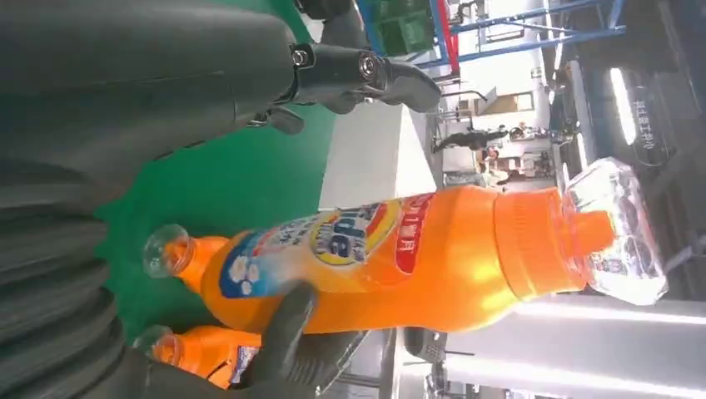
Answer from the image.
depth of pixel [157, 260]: 14.8 inches
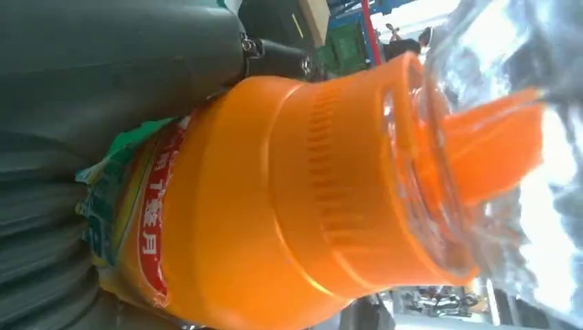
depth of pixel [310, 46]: 33.3 inches
